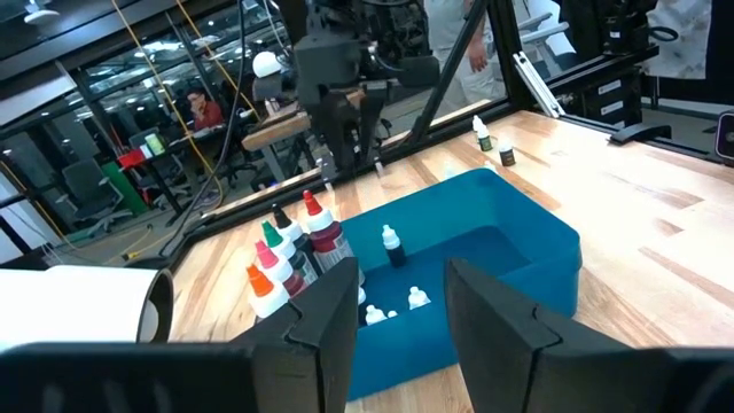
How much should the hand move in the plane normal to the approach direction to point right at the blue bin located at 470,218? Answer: right: 10.5 cm / down: 9.9 cm
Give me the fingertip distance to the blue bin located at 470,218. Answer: around 33.5 cm
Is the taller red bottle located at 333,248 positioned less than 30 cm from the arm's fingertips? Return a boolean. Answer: true
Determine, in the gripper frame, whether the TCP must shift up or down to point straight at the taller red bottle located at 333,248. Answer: down
